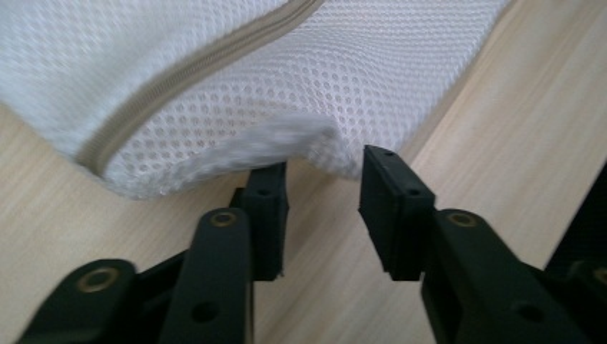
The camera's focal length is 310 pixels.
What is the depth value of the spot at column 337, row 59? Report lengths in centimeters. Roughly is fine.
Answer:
12 cm
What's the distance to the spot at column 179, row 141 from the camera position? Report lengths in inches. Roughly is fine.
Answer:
4 in
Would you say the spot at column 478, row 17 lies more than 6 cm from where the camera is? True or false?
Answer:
true
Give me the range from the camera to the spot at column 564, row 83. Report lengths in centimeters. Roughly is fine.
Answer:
16 cm
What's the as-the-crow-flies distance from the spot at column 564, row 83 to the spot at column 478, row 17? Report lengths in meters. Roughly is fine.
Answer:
0.06 m
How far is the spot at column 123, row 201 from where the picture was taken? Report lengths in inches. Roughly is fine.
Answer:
5 in
